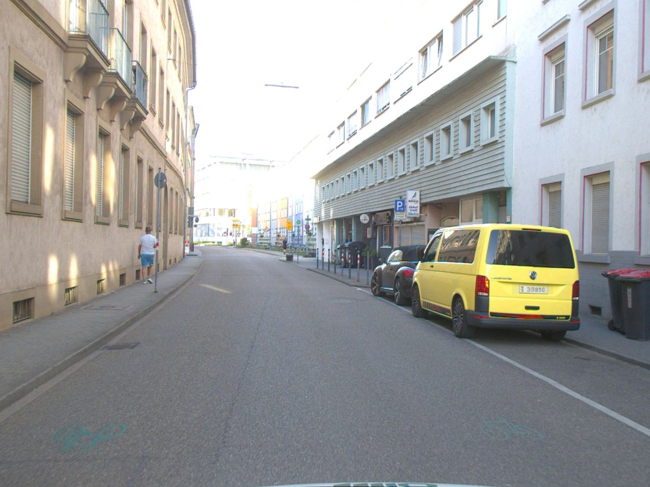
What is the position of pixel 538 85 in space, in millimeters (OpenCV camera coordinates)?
(5474, -3844, 16547)

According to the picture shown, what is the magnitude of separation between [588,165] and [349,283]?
11.6 m

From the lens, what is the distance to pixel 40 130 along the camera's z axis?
37.9 feet

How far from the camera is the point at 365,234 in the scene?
36.9 meters

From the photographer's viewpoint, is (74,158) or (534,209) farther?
(534,209)

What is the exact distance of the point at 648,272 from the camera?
1049 cm

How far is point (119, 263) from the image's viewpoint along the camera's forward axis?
1864 cm

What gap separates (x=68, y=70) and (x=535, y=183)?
11.1 meters

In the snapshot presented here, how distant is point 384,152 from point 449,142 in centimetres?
884

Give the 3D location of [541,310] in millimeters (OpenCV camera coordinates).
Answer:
(3471, 1026, 10393)

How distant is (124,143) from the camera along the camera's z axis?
61.6ft

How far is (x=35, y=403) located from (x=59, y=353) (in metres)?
2.27

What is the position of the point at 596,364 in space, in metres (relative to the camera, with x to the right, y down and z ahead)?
(3.71, 1.58, 8.84)

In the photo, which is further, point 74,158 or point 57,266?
point 74,158

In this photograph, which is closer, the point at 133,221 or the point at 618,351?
the point at 618,351

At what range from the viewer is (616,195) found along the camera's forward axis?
12.7 meters

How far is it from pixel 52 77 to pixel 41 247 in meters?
2.95

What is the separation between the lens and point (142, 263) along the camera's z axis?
20936 mm

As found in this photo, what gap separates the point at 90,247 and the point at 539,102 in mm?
11429

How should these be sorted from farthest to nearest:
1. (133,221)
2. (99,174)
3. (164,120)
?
(164,120) > (133,221) > (99,174)

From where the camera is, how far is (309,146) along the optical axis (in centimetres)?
7704

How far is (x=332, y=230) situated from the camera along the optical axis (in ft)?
162

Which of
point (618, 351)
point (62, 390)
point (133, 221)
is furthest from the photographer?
point (133, 221)
